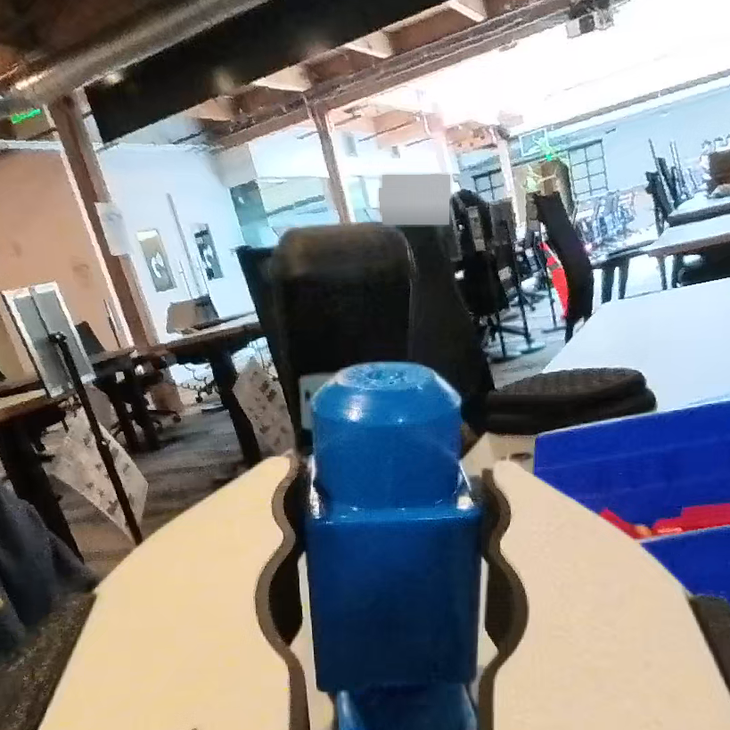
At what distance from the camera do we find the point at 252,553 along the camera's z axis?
3.81 inches

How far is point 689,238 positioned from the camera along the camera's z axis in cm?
275.8

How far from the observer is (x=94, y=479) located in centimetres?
253.9

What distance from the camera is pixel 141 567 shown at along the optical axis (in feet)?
0.308

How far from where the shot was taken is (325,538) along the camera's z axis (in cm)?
11.6

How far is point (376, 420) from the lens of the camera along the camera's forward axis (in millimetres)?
117

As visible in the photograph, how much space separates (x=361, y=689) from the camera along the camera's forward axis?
12.2 cm
